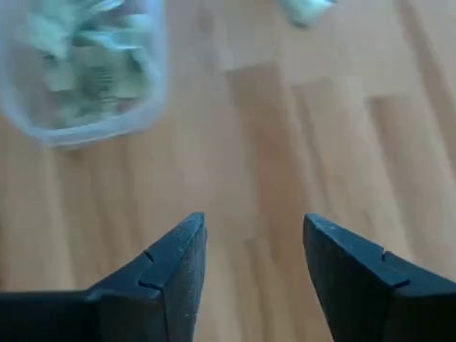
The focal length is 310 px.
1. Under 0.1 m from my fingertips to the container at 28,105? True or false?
false
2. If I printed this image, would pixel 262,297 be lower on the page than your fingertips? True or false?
true
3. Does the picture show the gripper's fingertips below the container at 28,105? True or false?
true
